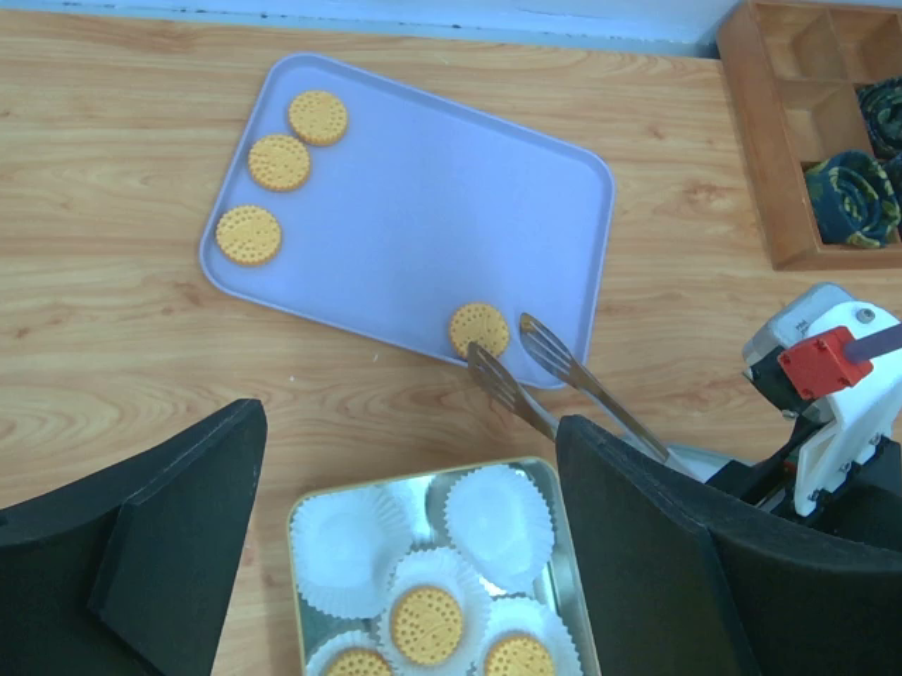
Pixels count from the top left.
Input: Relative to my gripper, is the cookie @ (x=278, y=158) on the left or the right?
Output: For the cookie @ (x=278, y=158), it's left.
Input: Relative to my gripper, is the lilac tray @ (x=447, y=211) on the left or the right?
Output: For the lilac tray @ (x=447, y=211), it's right.
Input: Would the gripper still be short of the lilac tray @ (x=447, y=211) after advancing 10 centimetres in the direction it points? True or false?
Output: true
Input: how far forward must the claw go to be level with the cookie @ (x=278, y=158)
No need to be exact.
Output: Close to 33 centimetres.
